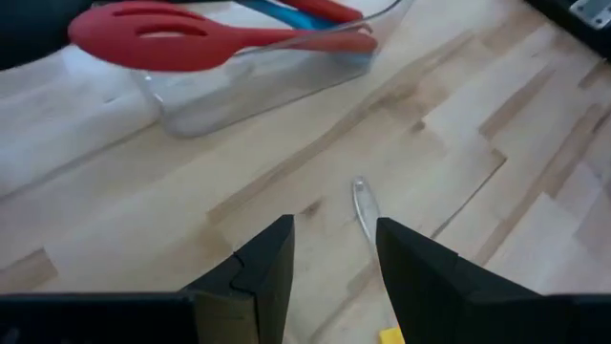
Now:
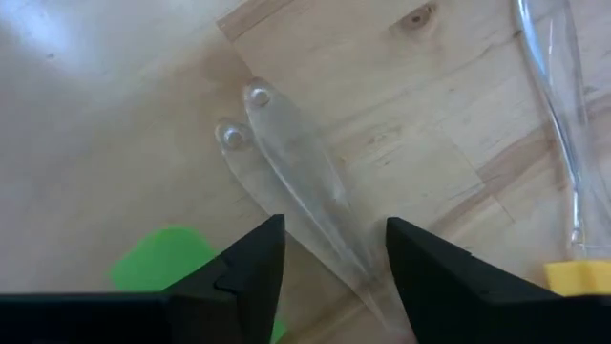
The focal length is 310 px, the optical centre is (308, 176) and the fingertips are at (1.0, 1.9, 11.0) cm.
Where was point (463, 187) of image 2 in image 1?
[340, 293]
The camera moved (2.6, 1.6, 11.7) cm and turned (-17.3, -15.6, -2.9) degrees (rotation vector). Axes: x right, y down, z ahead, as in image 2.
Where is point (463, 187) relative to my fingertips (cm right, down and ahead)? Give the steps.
Match in image 1: (340, 293)
Lens distortion: small
With the camera's turn undone = (340, 293) rotated by (17.3, 15.6, 2.9) degrees = (422, 201)
Disparity in x = 422 − 463 = -41 px
Pixels from centre = 422 − 308 = 114 px
Depth = (focal length × move right − pixels from centre × move ahead) ÷ disparity = (310 × 2.6 − 114 × 11.7) ÷ (-41) = (806 − 1333.8) ÷ (-41) = -527.8 ÷ (-41) = 12.9 cm
Right of the camera = (x − centre x) × depth ÷ focal length = (463 − 308) × 12.9 ÷ 310 = 6.5 cm
Down from the camera = (y − centre y) × depth ÷ focal length = (187 − 176) × 12.9 ÷ 310 = 0.5 cm
From the fingertips = (right, down, depth) − fingertips = (6.5, 0.5, 12.9) − (1.0, 1.9, 11.0) = (5.5, -1.4, 1.9) cm
Is that point where the fingertips would close? no
